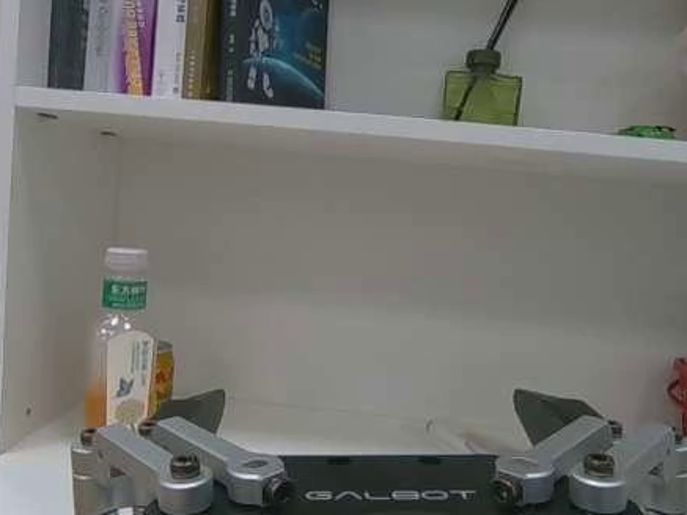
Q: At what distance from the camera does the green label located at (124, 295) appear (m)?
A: 0.576
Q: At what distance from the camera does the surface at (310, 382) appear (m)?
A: 0.788
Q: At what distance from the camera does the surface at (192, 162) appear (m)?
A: 0.773
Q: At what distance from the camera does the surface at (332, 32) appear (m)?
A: 0.751
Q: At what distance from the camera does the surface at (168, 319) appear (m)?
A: 0.792
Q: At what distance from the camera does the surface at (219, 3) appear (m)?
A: 0.582
